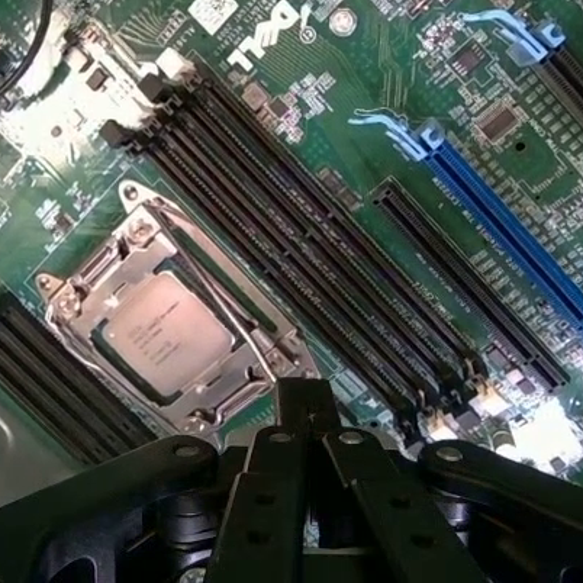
Operator: Does the cpu appear somewhere other than right of the photo's centre?
Robot: Yes.
Operator: Pushed sideways the long way to the frame's border, which border does the cpu hit, left or right?
Robot: Right.
